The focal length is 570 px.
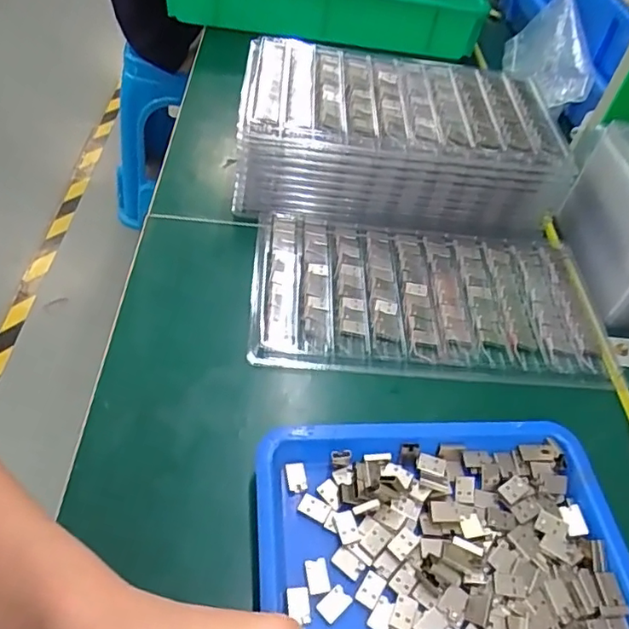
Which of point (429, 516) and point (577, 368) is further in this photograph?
point (577, 368)

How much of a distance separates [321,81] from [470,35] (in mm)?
313

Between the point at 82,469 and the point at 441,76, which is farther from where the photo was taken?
the point at 441,76

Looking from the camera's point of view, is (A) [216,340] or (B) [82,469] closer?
(B) [82,469]

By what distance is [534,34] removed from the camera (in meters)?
0.701

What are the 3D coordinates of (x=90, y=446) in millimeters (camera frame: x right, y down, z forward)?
(-143, 84, 362)

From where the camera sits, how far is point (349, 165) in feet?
1.607

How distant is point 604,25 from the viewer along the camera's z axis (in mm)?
621

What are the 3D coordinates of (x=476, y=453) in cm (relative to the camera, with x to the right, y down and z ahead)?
(10.8, 9.3, 37.7)

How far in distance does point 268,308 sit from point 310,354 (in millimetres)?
54

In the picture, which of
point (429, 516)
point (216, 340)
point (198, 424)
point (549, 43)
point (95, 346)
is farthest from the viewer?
point (95, 346)

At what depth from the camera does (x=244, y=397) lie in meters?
0.402

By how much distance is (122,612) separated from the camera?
0.228 m

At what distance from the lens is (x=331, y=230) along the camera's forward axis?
529mm

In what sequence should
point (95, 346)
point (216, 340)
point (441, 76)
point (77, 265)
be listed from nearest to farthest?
point (216, 340) → point (441, 76) → point (95, 346) → point (77, 265)

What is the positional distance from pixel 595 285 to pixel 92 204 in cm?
148.3

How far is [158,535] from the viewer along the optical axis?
1.133ft

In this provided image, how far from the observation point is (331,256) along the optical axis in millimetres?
487

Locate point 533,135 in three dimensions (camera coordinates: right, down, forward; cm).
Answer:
(19.9, -16.3, 51.5)

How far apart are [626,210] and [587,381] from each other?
23.2 cm

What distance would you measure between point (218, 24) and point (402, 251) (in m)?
0.497

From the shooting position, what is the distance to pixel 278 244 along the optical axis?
0.495m

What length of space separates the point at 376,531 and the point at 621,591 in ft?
0.463
